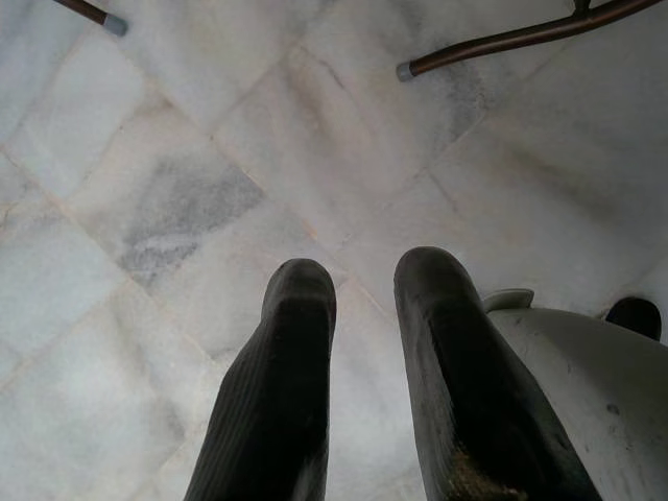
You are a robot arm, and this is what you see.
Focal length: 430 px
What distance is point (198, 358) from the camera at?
It's about 672 mm away.
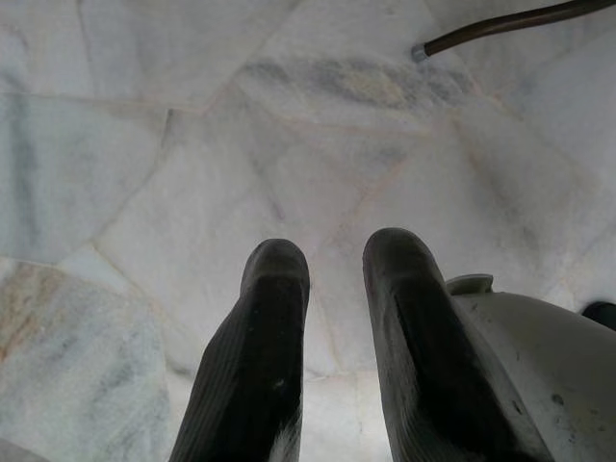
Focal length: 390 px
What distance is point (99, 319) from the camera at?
It's about 671 mm away.
